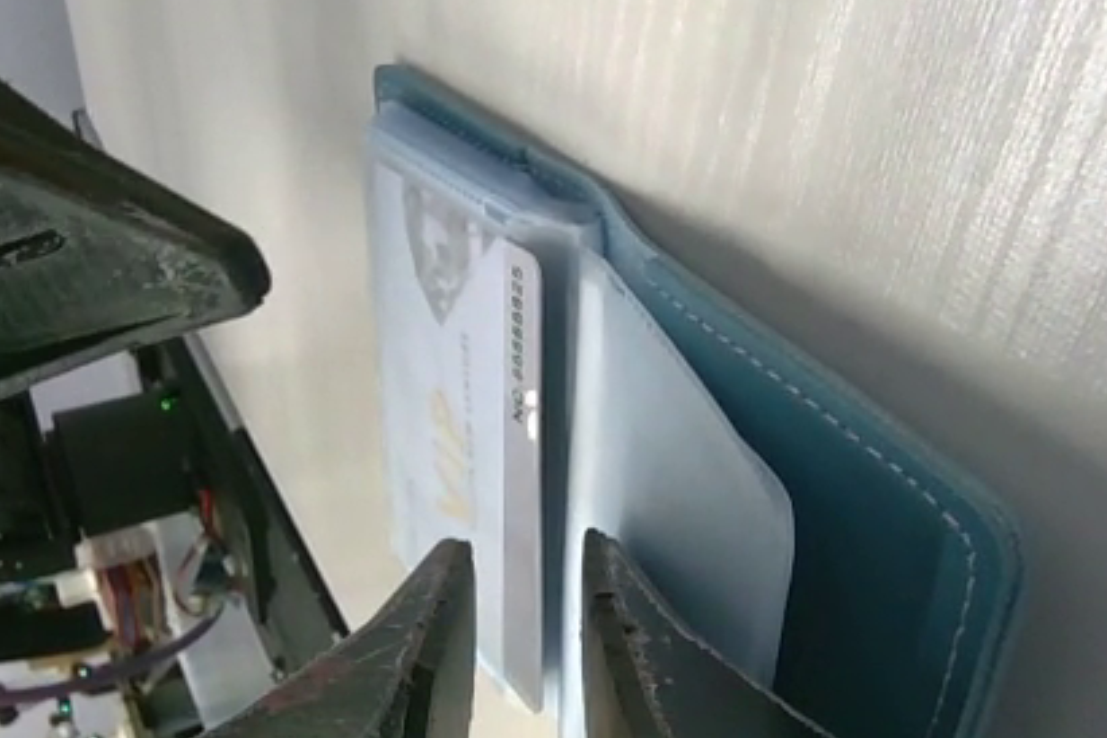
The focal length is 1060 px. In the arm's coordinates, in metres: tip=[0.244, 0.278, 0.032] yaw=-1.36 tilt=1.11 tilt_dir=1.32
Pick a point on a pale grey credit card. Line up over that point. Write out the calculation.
Pale grey credit card: at (456, 286)
Spot straight below the gripper: (654, 523)
Offset right in the image: about -0.035 m
Offset up in the image: about 0.029 m
Image right, in the arm's axes = (cos(yaw), sin(yaw)) = (cos(-1.36), sin(-1.36)) = (0.209, -0.978)
Image up, in the arm's axes = (-sin(yaw), cos(yaw)) = (0.978, 0.209)
Move = offset right * image right + offset up * image up = -0.035 * (0.209, -0.978) + 0.029 * (0.978, 0.209) = (0.021, 0.040) m
Target = tip + move = (0.244, 0.278) + (0.021, 0.040) = (0.265, 0.318) m
Distance to move = sqrt(0.021^2 + 0.040^2) = 0.045 m
Already lined up (within 0.02 m)? 0.045 >= 0.02, so no
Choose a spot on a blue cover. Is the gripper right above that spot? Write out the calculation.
Blue cover: at (906, 591)
Spot straight below the gripper: (654, 523)
Offset right in the image: about 0.051 m
Offset up in the image: about 0.023 m, ignoring height (the point only appears below the landing spot because of the viewpoint)
Image right, in the arm's axes = (cos(yaw), sin(yaw)) = (cos(-1.36), sin(-1.36)) = (0.209, -0.978)
Image up, in the arm's axes = (-sin(yaw), cos(yaw)) = (0.978, 0.209)
Move = offset right * image right + offset up * image up = 0.051 * (0.209, -0.978) + 0.023 * (0.978, 0.209) = (0.033, -0.045) m
Target = tip + move = (0.244, 0.278) + (0.033, -0.045) = (0.277, 0.233) m
Distance to move = sqrt(0.033^2 + (-0.045)^2) = 0.056 m
Lined up (within 0.02 m)? 0.056 >= 0.02, so no
